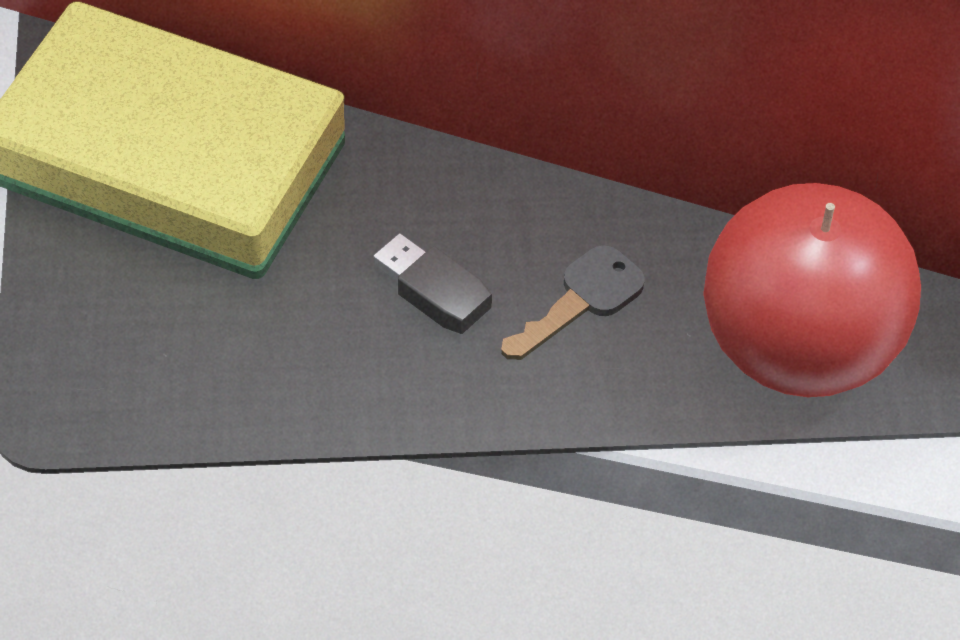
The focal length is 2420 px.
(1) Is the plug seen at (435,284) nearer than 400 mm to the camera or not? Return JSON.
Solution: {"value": false}
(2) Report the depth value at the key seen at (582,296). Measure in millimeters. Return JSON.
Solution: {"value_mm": 740}
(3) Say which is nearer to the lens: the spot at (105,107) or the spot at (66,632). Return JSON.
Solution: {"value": "spot at (105,107)"}
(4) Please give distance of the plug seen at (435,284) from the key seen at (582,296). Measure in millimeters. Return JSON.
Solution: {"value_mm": 45}
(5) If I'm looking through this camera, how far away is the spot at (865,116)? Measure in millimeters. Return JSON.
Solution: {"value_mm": 710}
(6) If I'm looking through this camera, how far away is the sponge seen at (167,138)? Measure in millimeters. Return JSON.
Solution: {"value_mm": 746}
